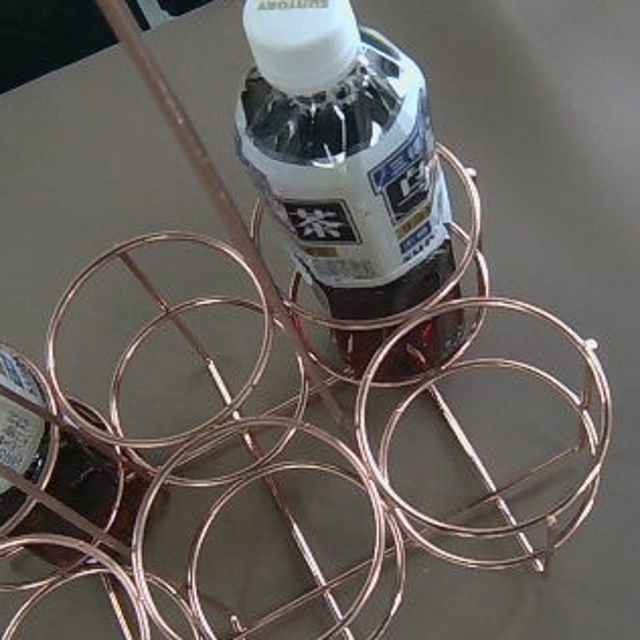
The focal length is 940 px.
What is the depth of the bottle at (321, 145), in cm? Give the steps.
True size ≈ 6.0 cm
Edge pixels: (242, 161), (430, 124)
Size in pixels = √((430 − 242)² + (161 − 124)²) = 192 px
Depth = focal length × true size ÷ size in pixels = 940 × 6.0 ÷ 192 = 29.4 cm
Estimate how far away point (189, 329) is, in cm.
47.8
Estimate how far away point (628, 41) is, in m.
0.499
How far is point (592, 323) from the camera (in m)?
0.450
